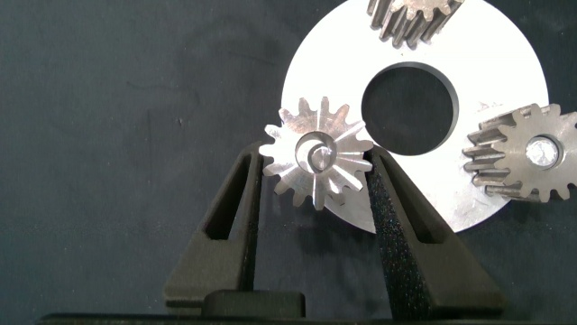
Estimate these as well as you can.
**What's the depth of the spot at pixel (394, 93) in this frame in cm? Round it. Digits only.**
17

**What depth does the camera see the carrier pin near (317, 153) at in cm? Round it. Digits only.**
11

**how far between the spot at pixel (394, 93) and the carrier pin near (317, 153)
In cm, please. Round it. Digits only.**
9

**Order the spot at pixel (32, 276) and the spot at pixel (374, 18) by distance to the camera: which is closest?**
spot at pixel (374, 18)

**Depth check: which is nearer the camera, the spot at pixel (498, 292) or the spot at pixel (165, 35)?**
spot at pixel (498, 292)

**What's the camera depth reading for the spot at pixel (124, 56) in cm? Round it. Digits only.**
18

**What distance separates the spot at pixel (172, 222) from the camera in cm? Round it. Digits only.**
18

